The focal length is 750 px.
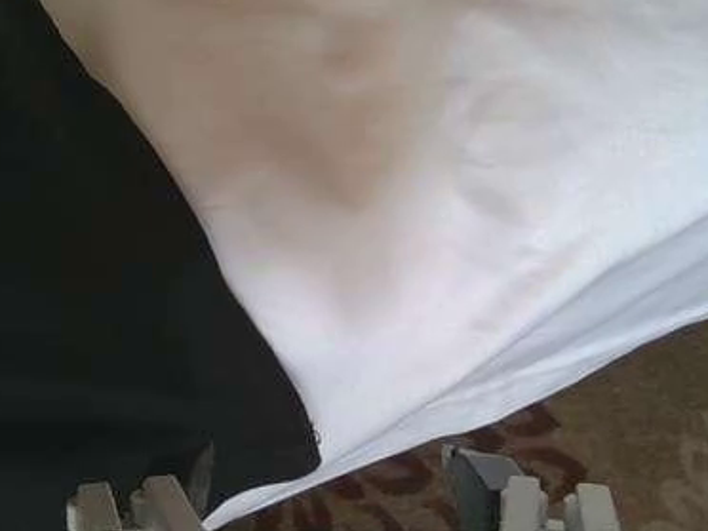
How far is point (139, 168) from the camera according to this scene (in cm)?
25.2

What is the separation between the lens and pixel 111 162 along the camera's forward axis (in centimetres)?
25.0

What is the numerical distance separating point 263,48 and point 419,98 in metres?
0.058

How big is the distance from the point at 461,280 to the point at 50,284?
14.8 centimetres

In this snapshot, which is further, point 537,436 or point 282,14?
point 537,436

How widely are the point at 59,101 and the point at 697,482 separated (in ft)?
2.825

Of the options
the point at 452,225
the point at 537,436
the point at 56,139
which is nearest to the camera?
the point at 56,139

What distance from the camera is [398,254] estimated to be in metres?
0.271

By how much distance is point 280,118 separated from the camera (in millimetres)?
264

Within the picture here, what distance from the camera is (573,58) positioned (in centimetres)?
28.7

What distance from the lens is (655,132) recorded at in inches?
11.83

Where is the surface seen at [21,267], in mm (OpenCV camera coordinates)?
(-111, 1, 242)

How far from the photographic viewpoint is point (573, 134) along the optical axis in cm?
28.7

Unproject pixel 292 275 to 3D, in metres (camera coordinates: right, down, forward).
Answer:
(-0.022, 0.003, 0.260)

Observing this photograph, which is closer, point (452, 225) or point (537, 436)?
point (452, 225)

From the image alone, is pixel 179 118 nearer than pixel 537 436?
Yes

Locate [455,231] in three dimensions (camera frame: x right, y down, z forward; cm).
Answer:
(3.7, -1.2, 27.8)

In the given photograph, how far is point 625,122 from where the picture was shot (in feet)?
0.966

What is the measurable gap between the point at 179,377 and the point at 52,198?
7.5 cm

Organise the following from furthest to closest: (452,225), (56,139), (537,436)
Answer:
(537,436)
(452,225)
(56,139)

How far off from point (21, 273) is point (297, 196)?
9.7 centimetres

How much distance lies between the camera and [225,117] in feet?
0.854
